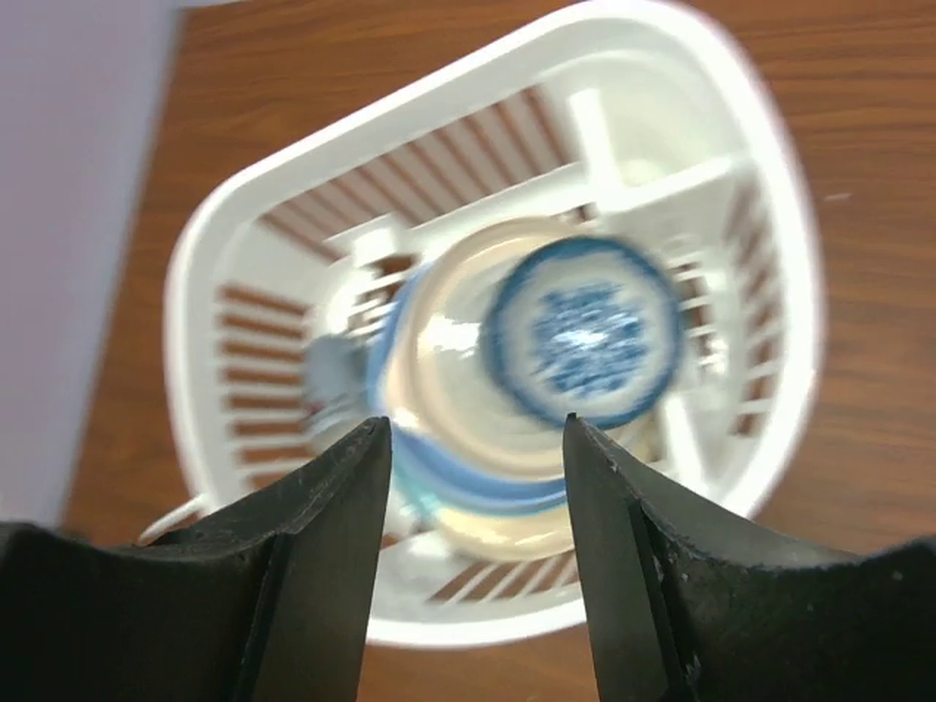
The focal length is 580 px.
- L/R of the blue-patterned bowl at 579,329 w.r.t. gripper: Right
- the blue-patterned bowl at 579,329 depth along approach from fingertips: 18.4 centimeters
